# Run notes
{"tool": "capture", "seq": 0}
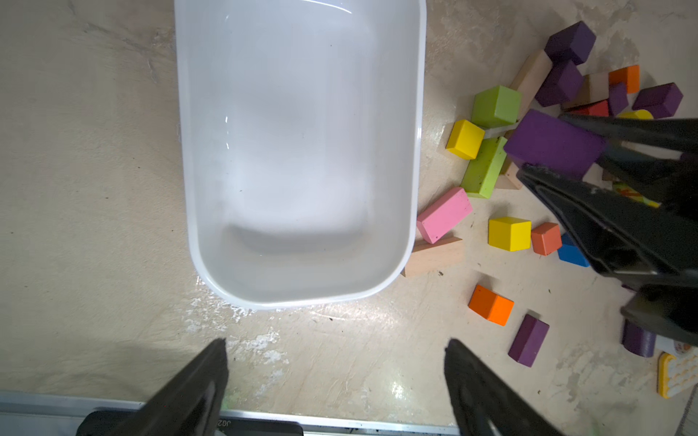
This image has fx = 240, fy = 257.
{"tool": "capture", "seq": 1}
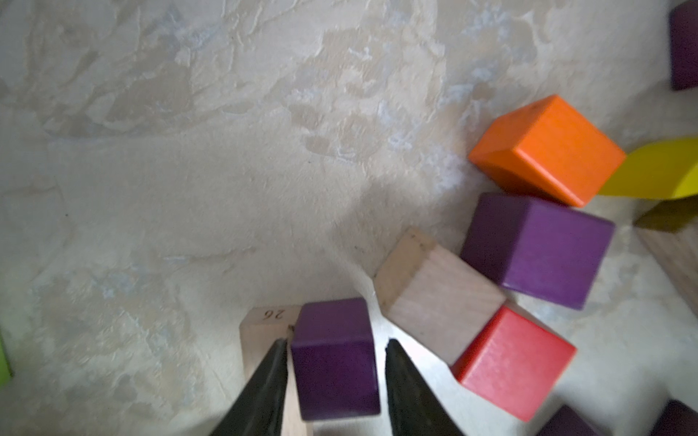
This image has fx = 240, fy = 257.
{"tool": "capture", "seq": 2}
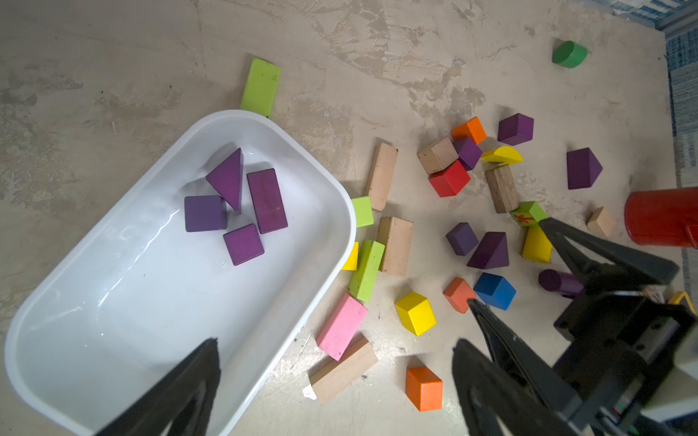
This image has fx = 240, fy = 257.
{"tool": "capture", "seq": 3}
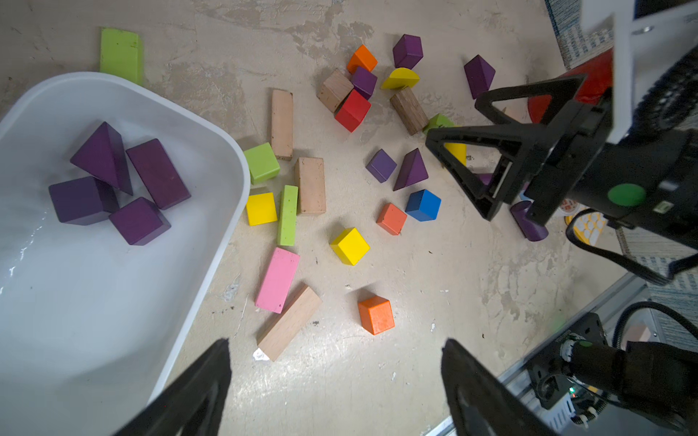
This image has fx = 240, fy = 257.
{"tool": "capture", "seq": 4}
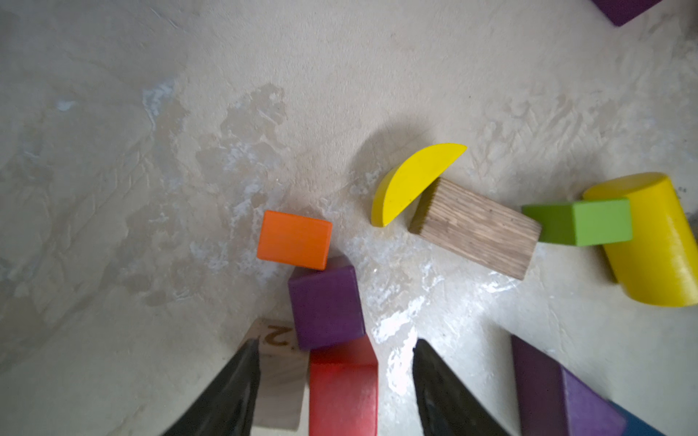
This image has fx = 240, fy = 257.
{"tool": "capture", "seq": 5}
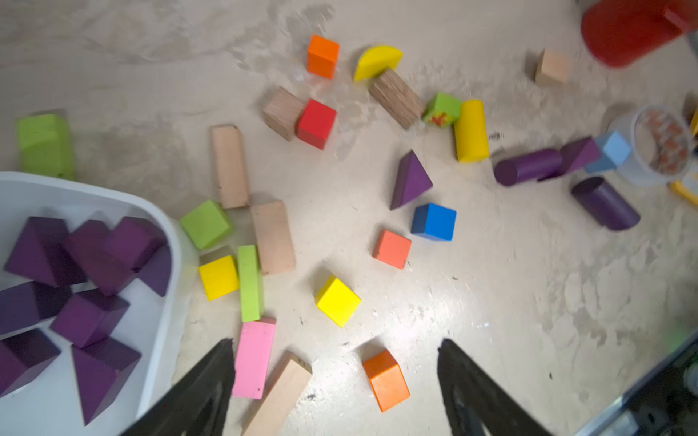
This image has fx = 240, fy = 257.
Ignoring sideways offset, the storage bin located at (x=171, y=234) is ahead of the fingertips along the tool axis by eight centimetres.
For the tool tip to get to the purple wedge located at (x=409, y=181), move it seven centimetres right, one centimetre up and sixteen centimetres forward.
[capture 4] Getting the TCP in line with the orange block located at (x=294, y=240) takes two centimetres left and three centimetres up.
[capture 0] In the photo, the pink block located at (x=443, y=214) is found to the right of the gripper.
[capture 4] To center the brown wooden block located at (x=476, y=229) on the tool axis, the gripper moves seven centimetres right and three centimetres up.
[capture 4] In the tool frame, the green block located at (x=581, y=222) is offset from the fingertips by eleven centimetres right, three centimetres up and three centimetres forward.
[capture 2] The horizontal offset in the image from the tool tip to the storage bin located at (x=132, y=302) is nineteen centimetres left.
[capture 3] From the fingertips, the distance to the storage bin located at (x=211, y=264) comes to fourteen centimetres.
